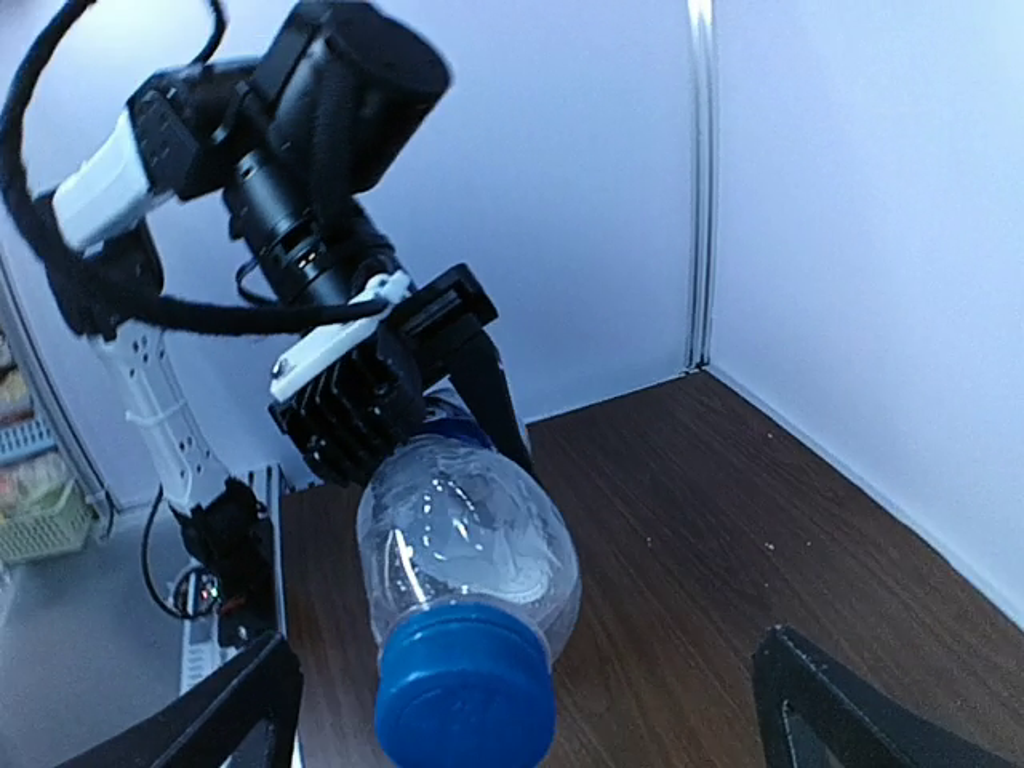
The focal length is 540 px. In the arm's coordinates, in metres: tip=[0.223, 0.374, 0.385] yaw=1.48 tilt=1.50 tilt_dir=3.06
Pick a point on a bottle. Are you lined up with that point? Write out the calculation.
Bottle: pixel (471, 568)
Spot straight below the gripper: (528, 671)
Gap right in the image ≈ -0.011 m
Gap up in the image ≈ 0.019 m
Image right, in the arm's axes = (cos(yaw), sin(yaw)) = (cos(1.48), sin(1.48)) = (0.091, 0.996)
Image up, in the arm's axes = (-sin(yaw), cos(yaw)) = (-0.996, 0.091)
Move = gap right × image right + gap up × image up = -0.011 × (0.091, 0.996) + 0.019 × (-0.996, 0.091) = (-0.020, -0.009) m
Target = tip + move = (0.223, 0.374) + (-0.020, -0.009) = (0.203, 0.365) m
Distance to move = √((-0.020)² + (-0.009)²) = 0.022 m
Lined up (within 0.02 m)? 0.022 ≥ 0.02, so no
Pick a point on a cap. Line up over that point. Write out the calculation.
Cap: pixel (468, 692)
Spot straight below the gripper: (528, 671)
Gap right in the image ≈ -0.007 m
Gap up in the image ≈ -0.015 m
Image right, in the arm's axes = (cos(yaw), sin(yaw)) = (cos(1.48), sin(1.48)) = (0.091, 0.996)
Image up, in the arm's axes = (-sin(yaw), cos(yaw)) = (-0.996, 0.091)
Move = gap right × image right + gap up × image up = -0.007 × (0.091, 0.996) + (-0.015) × (-0.996, 0.091) = (0.014, -0.008) m
Target = tip + move = (0.223, 0.374) + (0.014, -0.008) = (0.237, 0.366) m
Distance to move = √(0.014² + (-0.008)²) = 0.016 m
Lined up to begin with (within 0.02 m)? 0.016 < 0.02, so yes
